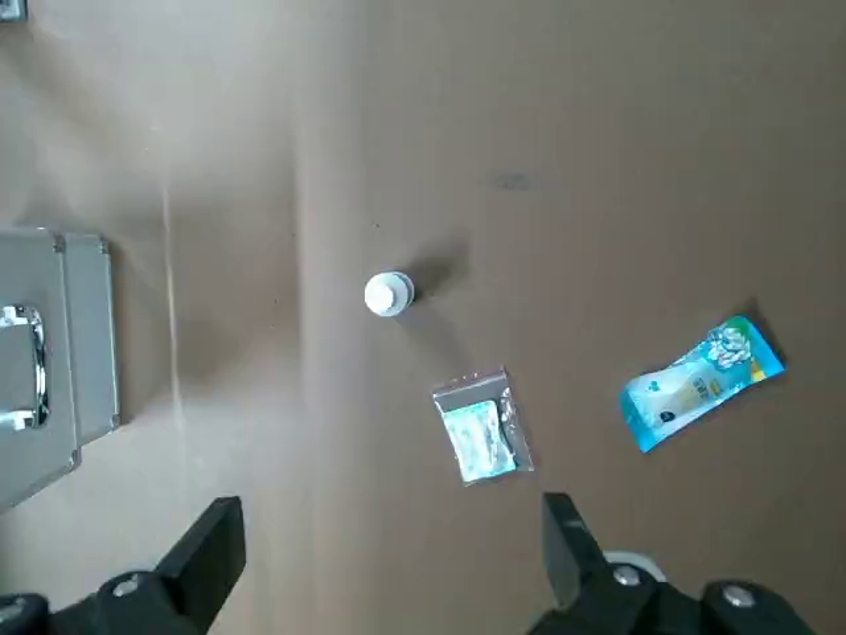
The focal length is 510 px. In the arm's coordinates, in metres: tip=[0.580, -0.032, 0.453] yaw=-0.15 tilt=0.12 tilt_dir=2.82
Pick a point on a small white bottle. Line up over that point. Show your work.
Small white bottle: pixel (389, 291)
Going straight down, the gripper lands at: (464, 330)
Offset right in the picture ≈ -0.068 m
Offset up in the picture ≈ 0.049 m
Picture right, in the arm's axes = (cos(yaw), sin(yaw)) = (cos(-0.15), sin(-0.15)) = (0.989, -0.149)
Picture up, in the arm's axes = (-sin(yaw), cos(yaw)) = (0.149, 0.989)
Move = offset right × picture right + offset up × picture up = -0.068 × (0.989, -0.149) + 0.049 × (0.149, 0.989) = (-0.060, 0.059) m
New position = tip + move = (0.580, -0.032) + (-0.060, 0.059) = (0.520, 0.027) m
Distance to move = √((-0.060)² + 0.059²) = 0.084 m
Lined up before the move (within 0.02 m)? 0.084 ≥ 0.02, so no
